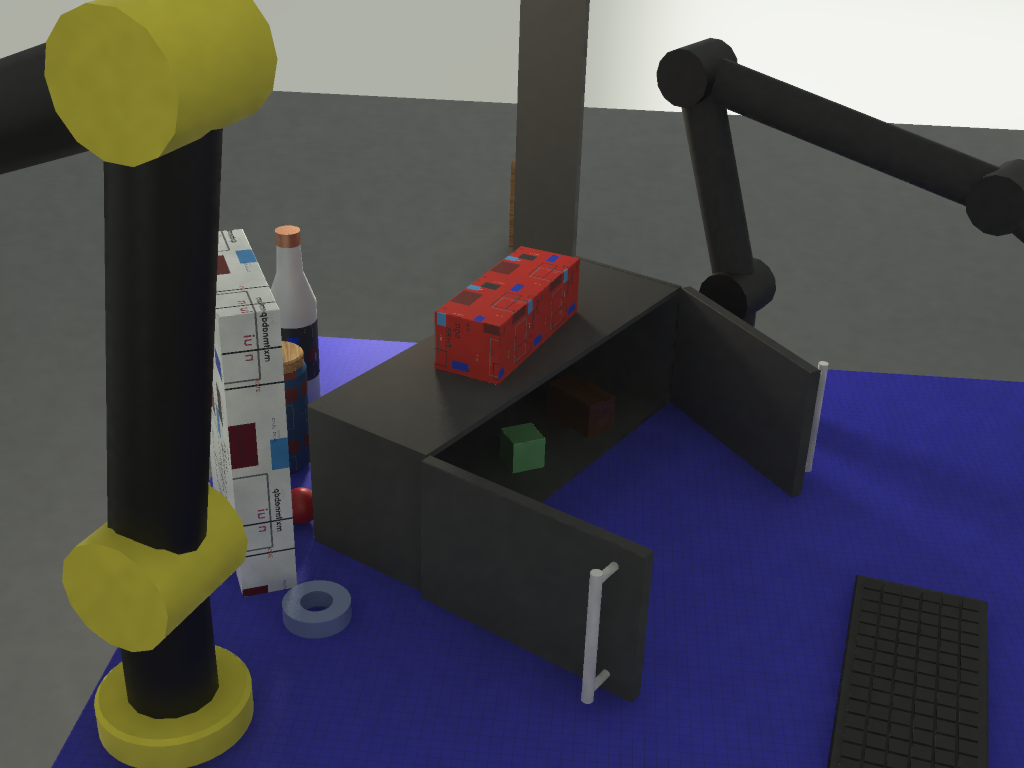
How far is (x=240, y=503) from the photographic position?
1.231 meters

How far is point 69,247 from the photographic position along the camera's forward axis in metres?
4.291

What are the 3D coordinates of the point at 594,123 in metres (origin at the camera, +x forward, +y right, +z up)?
(5.700, 0.366, 1.155)

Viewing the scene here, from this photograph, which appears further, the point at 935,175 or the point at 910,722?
the point at 935,175

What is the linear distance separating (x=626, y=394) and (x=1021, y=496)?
48.9 centimetres

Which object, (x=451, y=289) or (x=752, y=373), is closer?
(x=752, y=373)

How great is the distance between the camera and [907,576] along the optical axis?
4.412 ft

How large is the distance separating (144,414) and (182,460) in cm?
5.0

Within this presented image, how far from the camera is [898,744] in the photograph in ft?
3.620

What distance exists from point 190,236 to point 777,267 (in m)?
3.628

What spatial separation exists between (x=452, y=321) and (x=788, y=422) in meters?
0.403

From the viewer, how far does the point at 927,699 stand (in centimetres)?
115.4

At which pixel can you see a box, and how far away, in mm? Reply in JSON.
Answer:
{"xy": [251, 417], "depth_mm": 1193}

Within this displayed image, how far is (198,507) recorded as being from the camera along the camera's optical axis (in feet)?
3.281

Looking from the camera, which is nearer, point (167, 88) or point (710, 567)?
point (167, 88)

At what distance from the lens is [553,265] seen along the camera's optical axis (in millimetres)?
1457

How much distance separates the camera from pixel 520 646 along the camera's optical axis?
4.012ft

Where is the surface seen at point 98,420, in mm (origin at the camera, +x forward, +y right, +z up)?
(3295, -1060, -94)
